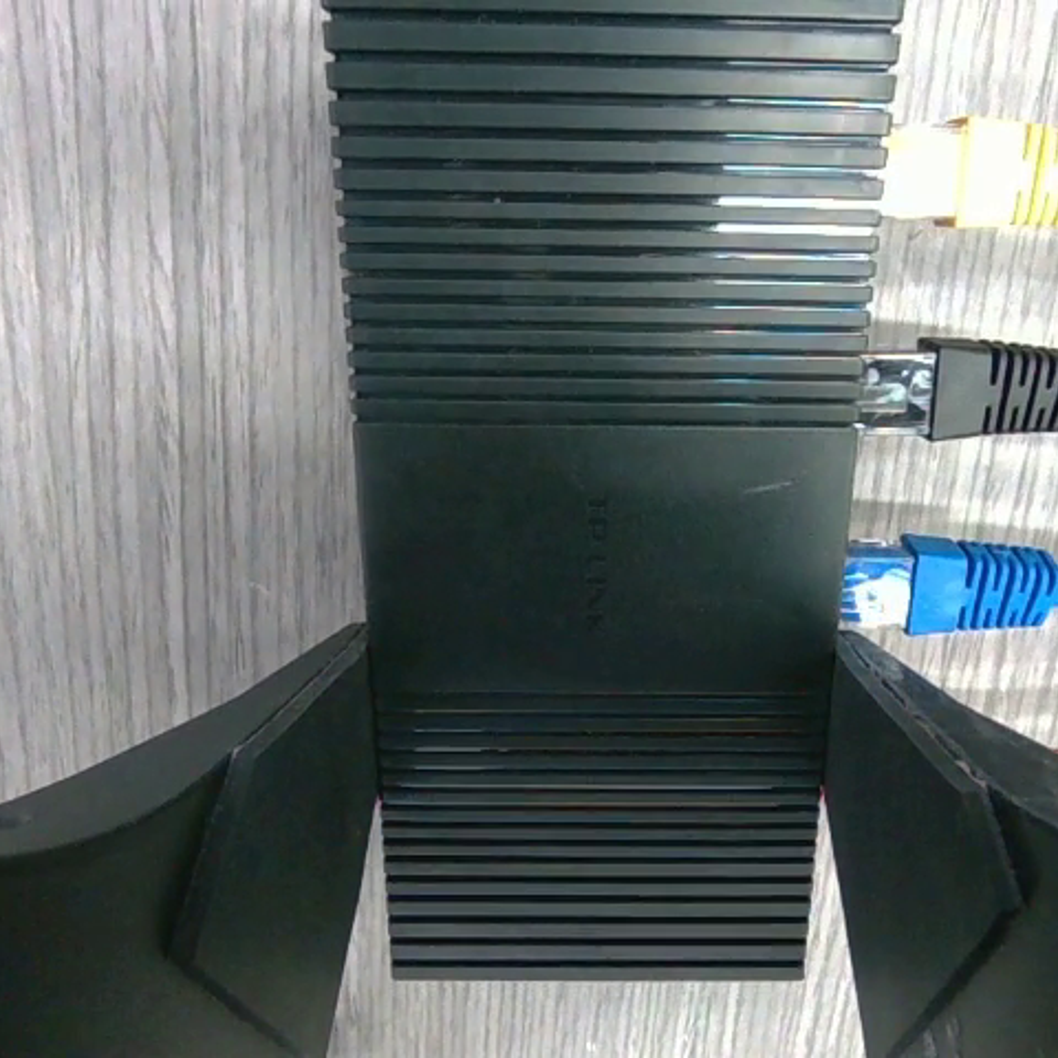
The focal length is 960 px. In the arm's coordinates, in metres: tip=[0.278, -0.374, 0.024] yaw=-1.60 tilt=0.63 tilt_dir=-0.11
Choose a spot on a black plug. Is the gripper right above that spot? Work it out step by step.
Black plug: pixel (997, 393)
Spot straight below the gripper: (592, 647)
Gap right in the image ≈ 0.055 m
Gap up in the image ≈ 0.041 m
Image right, in the arm's axes = (cos(yaw), sin(yaw)) = (cos(-1.60), sin(-1.60)) = (-0.029, -1.000)
Image up, in the arm's axes = (-sin(yaw), cos(yaw)) = (1.000, -0.029)
Move = gap right · image right + gap up · image up = 0.055 · (-0.029, -1.000) + 0.041 · (1.000, -0.029) = (0.039, -0.056) m
Goal = tip + move = (0.278, -0.374) + (0.039, -0.056) = (0.317, -0.430) m
Distance to move = √(0.039² + (-0.056)²) = 0.068 m
Lined up (within 0.02 m)? 0.068 ≥ 0.02, so no
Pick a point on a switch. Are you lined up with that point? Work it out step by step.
Switch: pixel (605, 331)
Spot straight below the gripper: (592, 647)
Gap right in the image ≈ 0.001 m
Gap up in the image ≈ 0.049 m
Image right, in the arm's axes = (cos(yaw), sin(yaw)) = (cos(-1.60), sin(-1.60)) = (-0.029, -1.000)
Image up, in the arm's axes = (-sin(yaw), cos(yaw)) = (1.000, -0.029)
Move = gap right · image right + gap up · image up = 0.001 · (-0.029, -1.000) + 0.049 · (1.000, -0.029) = (0.049, -0.002) m
Goal = tip + move = (0.278, -0.374) + (0.049, -0.002) = (0.327, -0.376) m
Distance to move = √(0.049² + (-0.002)²) = 0.049 m
Lined up (within 0.02 m)? 0.049 ≥ 0.02, so no
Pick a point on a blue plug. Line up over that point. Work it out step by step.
Blue plug: pixel (977, 587)
Spot straight below the gripper: (592, 647)
Gap right in the image ≈ 0.057 m
Gap up in the image ≈ 0.013 m
Image right, in the arm's axes = (cos(yaw), sin(yaw)) = (cos(-1.60), sin(-1.60)) = (-0.029, -1.000)
Image up, in the arm's axes = (-sin(yaw), cos(yaw)) = (1.000, -0.029)
Move = gap right · image right + gap up · image up = 0.057 · (-0.029, -1.000) + 0.013 · (1.000, -0.029) = (0.011, -0.057) m
Goal = tip + move = (0.278, -0.374) + (0.011, -0.057) = (0.289, -0.431) m
Distance to move = √(0.011² + (-0.057)²) = 0.058 m
Lined up before the move (within 0.02 m)? 0.058 ≥ 0.02, so no
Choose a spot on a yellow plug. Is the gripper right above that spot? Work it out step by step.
Yellow plug: pixel (1006, 175)
Spot straight below the gripper: (592, 647)
Gap right in the image ≈ 0.052 m
Gap up in the image ≈ 0.069 m
Image right, in the arm's axes = (cos(yaw), sin(yaw)) = (cos(-1.60), sin(-1.60)) = (-0.029, -1.000)
Image up, in the arm's axes = (-sin(yaw), cos(yaw)) = (1.000, -0.029)
Move = gap right · image right + gap up · image up = 0.052 · (-0.029, -1.000) + 0.069 · (1.000, -0.029) = (0.067, -0.054) m
Goal = tip + move = (0.278, -0.374) + (0.067, -0.054) = (0.345, -0.428) m
Distance to move = √(0.067² + (-0.054)²) = 0.086 m
Lined up (within 0.02 m)? 0.086 ≥ 0.02, so no
